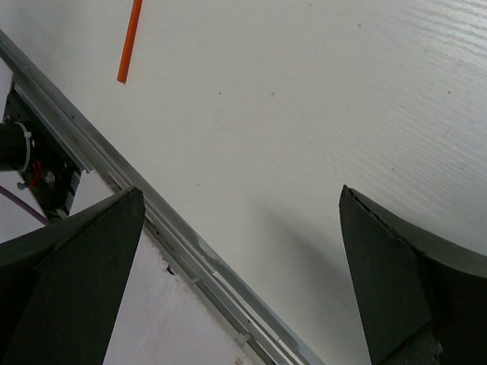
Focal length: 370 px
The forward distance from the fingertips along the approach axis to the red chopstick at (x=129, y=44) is 0.22 meters.
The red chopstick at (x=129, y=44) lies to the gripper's left.
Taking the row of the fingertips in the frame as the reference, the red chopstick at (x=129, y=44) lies above it.
